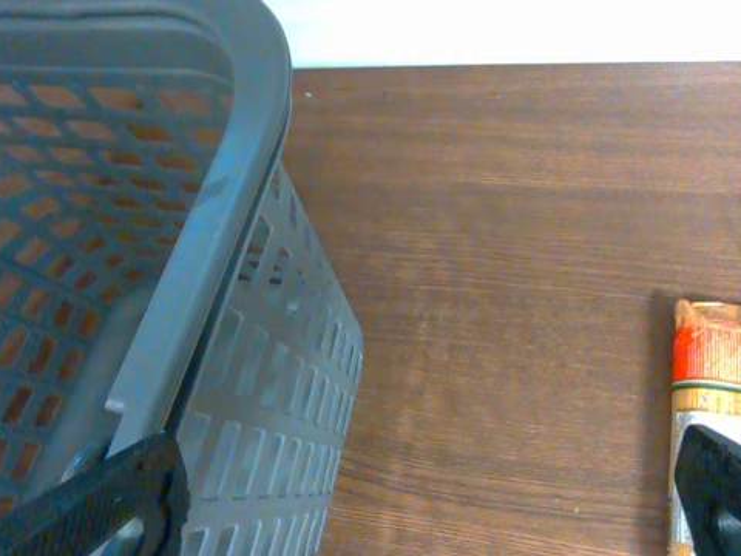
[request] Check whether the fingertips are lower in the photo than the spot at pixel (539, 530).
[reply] no
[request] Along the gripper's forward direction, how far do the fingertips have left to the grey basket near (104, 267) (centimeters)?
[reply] 30.6
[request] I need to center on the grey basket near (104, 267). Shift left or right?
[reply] left
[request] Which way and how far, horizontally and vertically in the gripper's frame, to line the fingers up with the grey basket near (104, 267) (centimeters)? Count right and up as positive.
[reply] [-27.6, -10.2]
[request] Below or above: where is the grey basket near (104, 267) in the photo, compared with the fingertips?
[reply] above
